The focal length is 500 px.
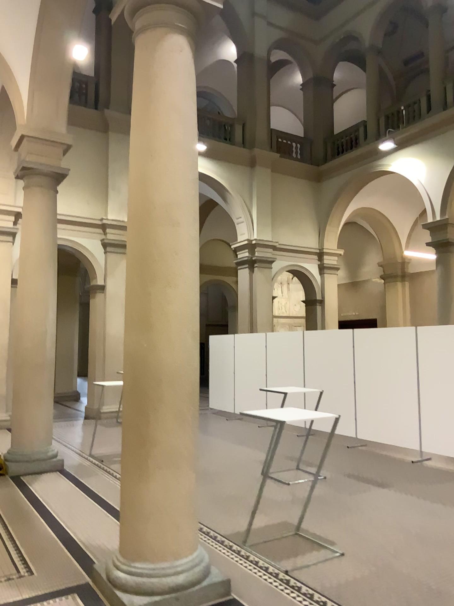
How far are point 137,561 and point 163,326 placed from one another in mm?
1540

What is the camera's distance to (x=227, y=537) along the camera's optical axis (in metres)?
4.30

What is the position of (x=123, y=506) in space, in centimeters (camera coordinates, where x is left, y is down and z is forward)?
(69, 140, 336)

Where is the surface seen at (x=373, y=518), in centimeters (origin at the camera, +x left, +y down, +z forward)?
(-138, 207, 469)

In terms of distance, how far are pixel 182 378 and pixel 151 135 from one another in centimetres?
171

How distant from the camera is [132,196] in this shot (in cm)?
355

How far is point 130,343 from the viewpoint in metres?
3.45

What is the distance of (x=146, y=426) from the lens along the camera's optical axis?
332cm

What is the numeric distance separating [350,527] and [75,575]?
7.71 ft

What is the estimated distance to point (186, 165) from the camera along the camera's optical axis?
349 centimetres

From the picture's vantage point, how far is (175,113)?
139 inches

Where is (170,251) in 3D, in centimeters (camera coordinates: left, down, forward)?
(38, -31, 341)

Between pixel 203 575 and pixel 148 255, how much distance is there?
2130mm

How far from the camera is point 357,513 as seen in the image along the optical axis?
482 cm

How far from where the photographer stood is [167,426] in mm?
3311

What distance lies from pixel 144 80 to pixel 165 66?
20 centimetres

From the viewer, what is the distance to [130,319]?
3475 mm
